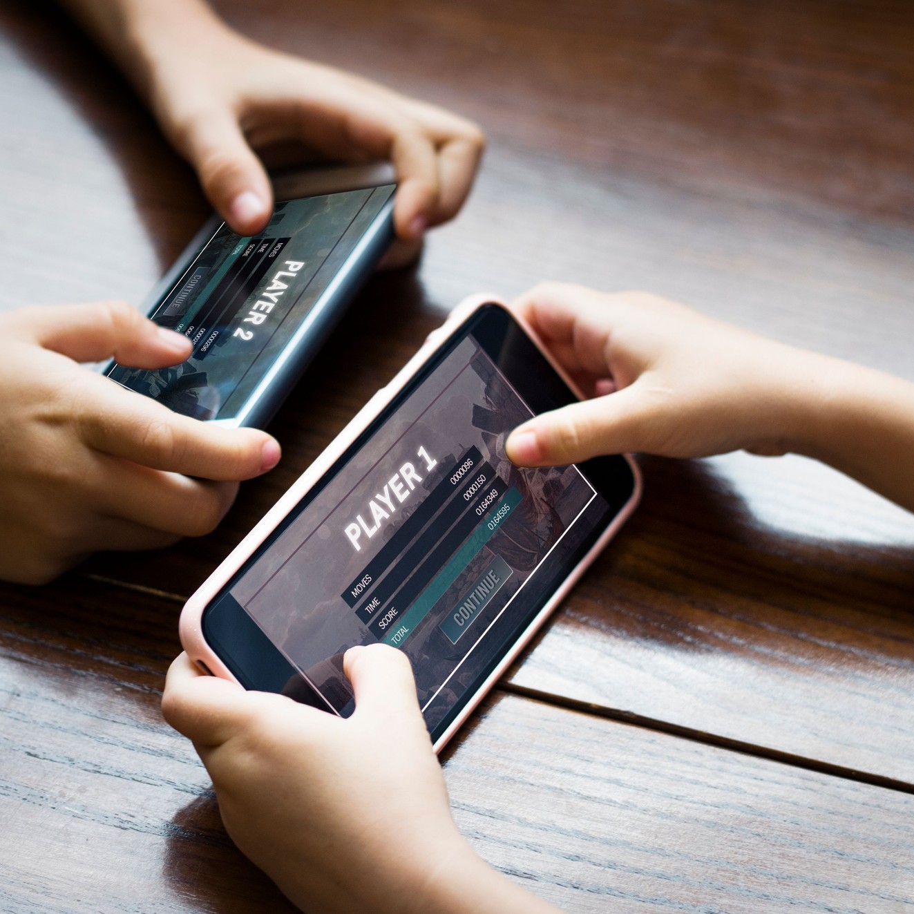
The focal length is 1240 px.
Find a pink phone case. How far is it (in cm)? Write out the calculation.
Pixel: (326, 462)
Edge pixels: (179, 633), (581, 394)
Apparent span = √((581 − 179)² + (633 − 394)²) = 468 px
Actual span ≈ 13.8 cm
Distance from the camera = focal length × actual span / apparent span = 1240 × 13.8 / 468 = 36.6 cm
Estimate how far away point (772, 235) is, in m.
0.505
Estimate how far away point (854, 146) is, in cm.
52.6
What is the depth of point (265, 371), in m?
0.402
